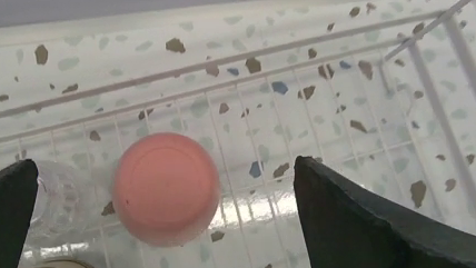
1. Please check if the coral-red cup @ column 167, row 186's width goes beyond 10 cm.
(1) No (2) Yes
(1) No
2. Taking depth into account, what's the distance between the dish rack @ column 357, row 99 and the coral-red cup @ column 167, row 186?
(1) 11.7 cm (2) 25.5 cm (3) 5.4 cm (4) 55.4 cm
(2) 25.5 cm
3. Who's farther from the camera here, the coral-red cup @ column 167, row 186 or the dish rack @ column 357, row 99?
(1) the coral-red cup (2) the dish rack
(2) the dish rack
